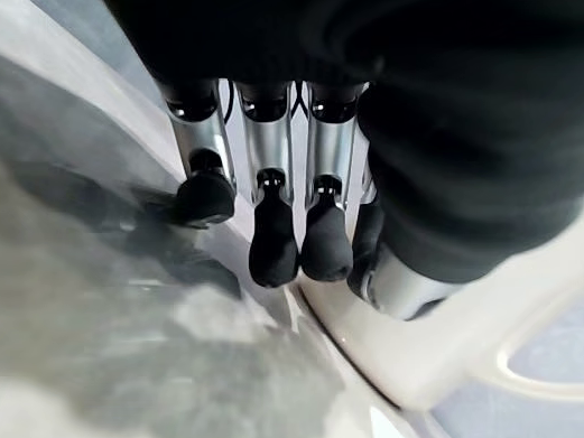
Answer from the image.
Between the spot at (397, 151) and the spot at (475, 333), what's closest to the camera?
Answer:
spot at (397, 151)
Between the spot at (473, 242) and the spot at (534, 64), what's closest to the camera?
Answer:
spot at (534, 64)
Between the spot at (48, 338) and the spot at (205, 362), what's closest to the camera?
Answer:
spot at (48, 338)
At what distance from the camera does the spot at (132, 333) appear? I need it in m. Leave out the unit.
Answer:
0.084
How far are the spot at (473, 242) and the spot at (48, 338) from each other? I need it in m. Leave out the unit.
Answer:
0.086
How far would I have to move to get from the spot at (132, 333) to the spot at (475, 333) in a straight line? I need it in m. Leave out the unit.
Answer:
0.186
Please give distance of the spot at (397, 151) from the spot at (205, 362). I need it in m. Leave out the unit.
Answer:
0.075
